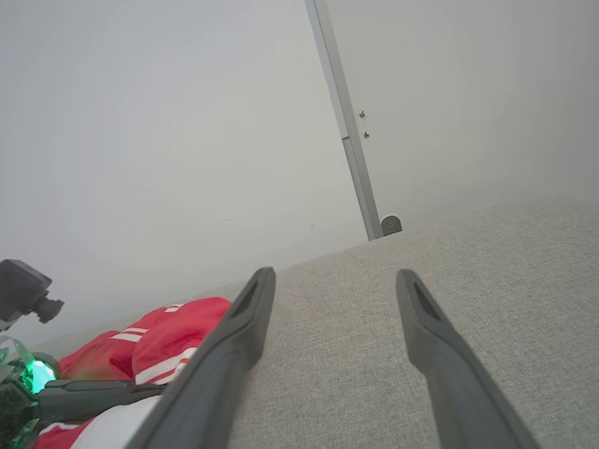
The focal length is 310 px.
[INFO] real distance the spot at pixel column 578, row 277 to the spot at pixel column 155, row 83 (meters): 0.58
[INFO] greater camera distance (the spot at pixel column 578, row 277, the spot at pixel column 213, row 428): spot at pixel column 578, row 277
[INFO] distant one of the spot at pixel column 270, row 200, the spot at pixel column 245, row 366: spot at pixel column 270, row 200
[INFO] the spot at pixel column 268, row 56 to the spot at pixel column 270, row 200 straight line (meters): 0.24
[INFO] distance camera to the spot at pixel column 15, row 179 (meters): 0.54
